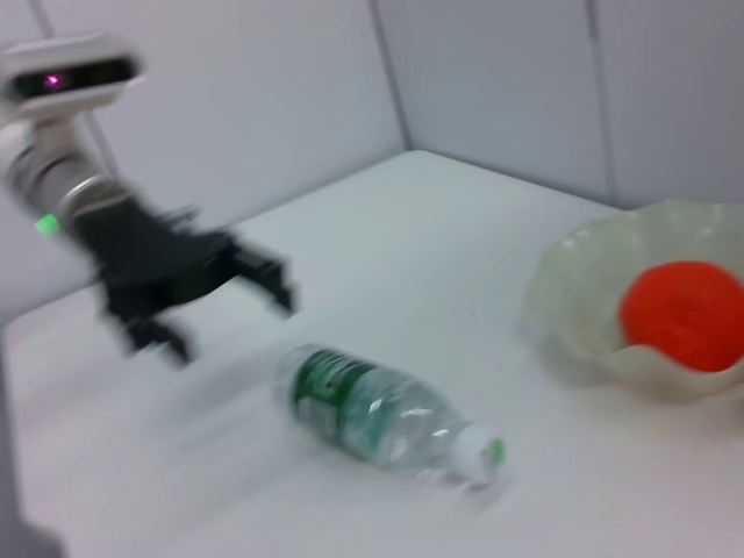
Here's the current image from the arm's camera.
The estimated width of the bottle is 6.2 centimeters.
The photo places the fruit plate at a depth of 56.4 centimeters.
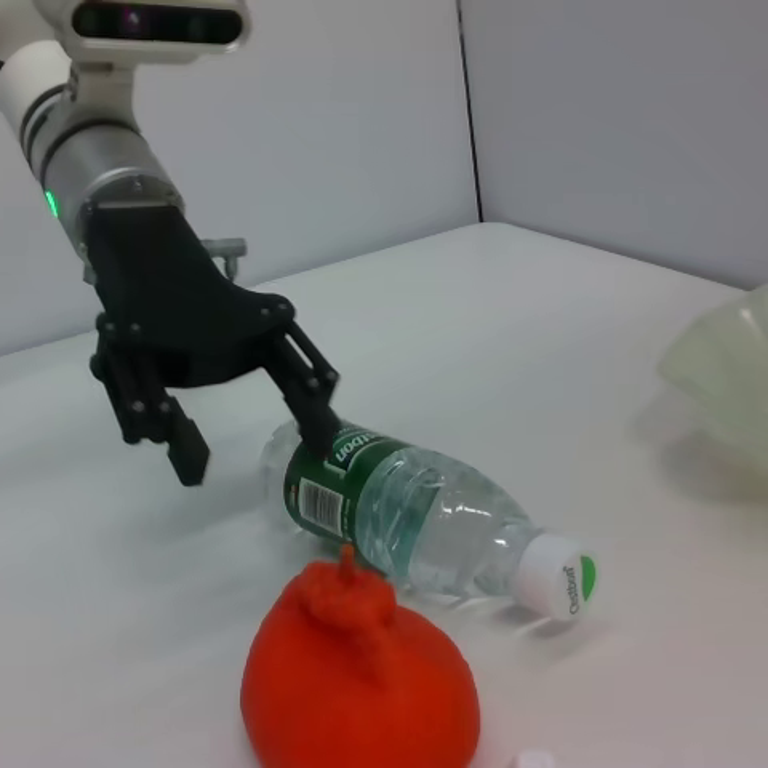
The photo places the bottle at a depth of 41.8 centimeters.
